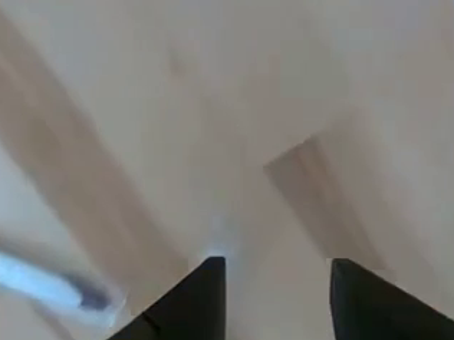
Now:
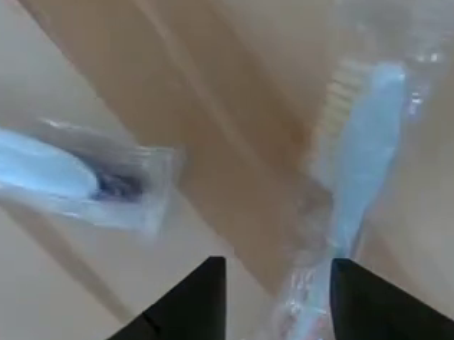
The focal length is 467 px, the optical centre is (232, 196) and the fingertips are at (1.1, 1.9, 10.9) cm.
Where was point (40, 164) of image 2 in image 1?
[54, 287]
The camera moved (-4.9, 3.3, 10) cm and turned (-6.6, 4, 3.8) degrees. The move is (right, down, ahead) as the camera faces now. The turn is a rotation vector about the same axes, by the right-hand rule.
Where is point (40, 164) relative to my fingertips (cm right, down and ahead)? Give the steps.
In image 1: (54, 287)
Lens distortion: small
Without the rotation = (54, 287) rotated by (6.6, -4, -3.8) degrees = (24, 247)
Disparity in y = 247 - 164 = 83 px
Pixels from centre = 247 - 196 = 51 px
Depth = (focal length * move down - pixels from centre * move ahead) / disparity = (467 * 3.3 - 51 * 10) / 83 = (1541.1 - 510) / 83 = 1031.1 / 83 = 12.4 cm
Right of the camera = (x - centre x) * depth / focal length = (40 - 232) * 12.4 / 467 = -5.1 cm
Down from the camera = (y - centre y) * depth / focal length = (164 - 196) * 12.4 / 467 = -0.8 cm
Offset = (right, down, depth) - fingertips = (-5.1, -0.8, 12.4) - (1.1, 1.9, 10.9) = (-6.2, -2.7, 1.5) cm
Between the fingers? no
